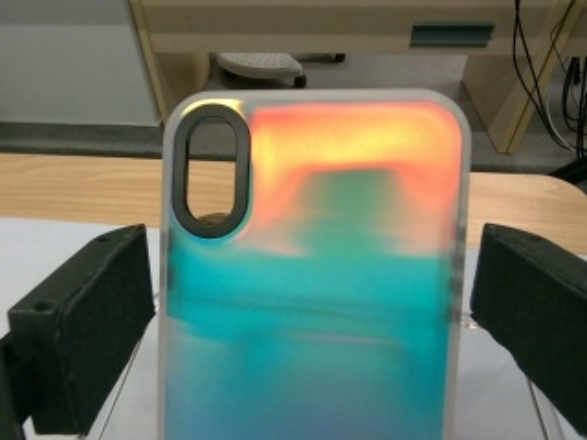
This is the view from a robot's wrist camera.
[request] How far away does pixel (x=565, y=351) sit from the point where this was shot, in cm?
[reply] That's 7.4cm.
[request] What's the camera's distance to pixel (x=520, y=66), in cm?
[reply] About 114.7cm from the camera.
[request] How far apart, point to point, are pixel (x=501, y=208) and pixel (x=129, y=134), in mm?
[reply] Best guess: 1388mm.
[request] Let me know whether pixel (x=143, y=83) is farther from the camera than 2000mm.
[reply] No.
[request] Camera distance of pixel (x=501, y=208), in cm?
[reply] Pixel (x=501, y=208) sits about 26.6cm away.
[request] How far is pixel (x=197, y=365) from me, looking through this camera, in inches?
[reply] It's roughly 3.3in from the lens.
